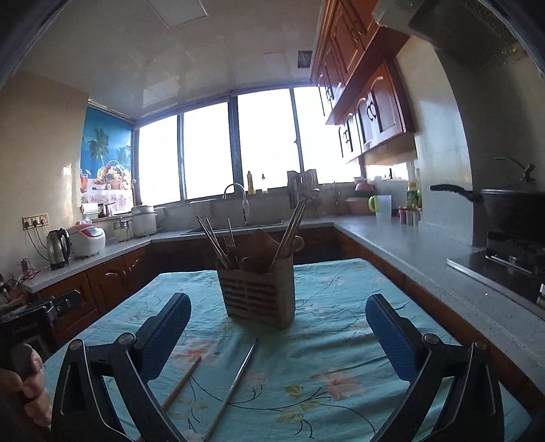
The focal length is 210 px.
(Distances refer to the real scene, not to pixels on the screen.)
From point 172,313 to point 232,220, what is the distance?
1.93 m

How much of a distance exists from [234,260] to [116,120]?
255.4 cm

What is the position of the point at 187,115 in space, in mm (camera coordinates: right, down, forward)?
(-1067, -1406, 2052)

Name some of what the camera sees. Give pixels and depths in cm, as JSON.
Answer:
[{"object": "wooden chopstick", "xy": [182, 384], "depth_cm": 22.8}, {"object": "floral tablecloth", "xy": [341, 340], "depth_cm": 31.2}, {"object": "metal chopstick", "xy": [233, 384], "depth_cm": 23.3}, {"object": "slatted wooden holder", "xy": [257, 296], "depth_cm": 38.7}]

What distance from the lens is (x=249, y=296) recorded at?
39.7cm

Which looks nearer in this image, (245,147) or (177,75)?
(177,75)

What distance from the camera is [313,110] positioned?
1984mm

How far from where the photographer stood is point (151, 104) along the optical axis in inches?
69.88

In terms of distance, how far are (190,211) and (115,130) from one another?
4.701ft

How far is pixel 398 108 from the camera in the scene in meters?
0.74

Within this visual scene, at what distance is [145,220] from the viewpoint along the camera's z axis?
5.740 feet

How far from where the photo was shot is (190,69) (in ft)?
4.47

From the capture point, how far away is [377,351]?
265 mm

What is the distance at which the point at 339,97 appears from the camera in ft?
4.05

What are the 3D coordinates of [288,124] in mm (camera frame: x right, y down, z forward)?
(124, -1163, 2025)

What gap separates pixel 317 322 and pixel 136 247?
145.5 cm

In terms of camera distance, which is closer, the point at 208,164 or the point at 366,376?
the point at 366,376

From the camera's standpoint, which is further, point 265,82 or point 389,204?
point 265,82
